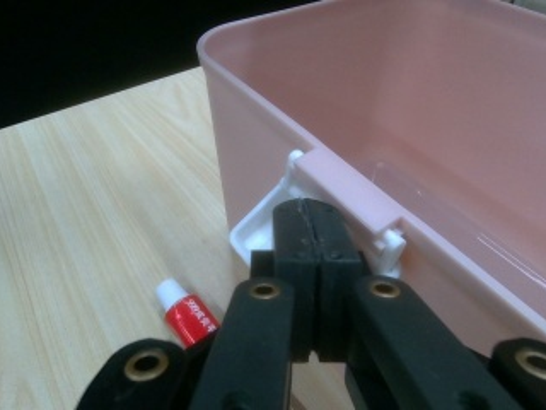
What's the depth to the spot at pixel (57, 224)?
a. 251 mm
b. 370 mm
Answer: a
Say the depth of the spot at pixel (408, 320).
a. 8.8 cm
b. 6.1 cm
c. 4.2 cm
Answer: b
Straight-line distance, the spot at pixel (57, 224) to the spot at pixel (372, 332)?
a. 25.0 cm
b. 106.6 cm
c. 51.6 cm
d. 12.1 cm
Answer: a
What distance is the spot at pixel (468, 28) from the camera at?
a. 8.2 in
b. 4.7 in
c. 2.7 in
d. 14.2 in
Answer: a
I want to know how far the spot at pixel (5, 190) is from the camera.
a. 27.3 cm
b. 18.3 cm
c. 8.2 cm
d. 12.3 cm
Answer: a
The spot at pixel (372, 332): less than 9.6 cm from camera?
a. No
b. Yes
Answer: b
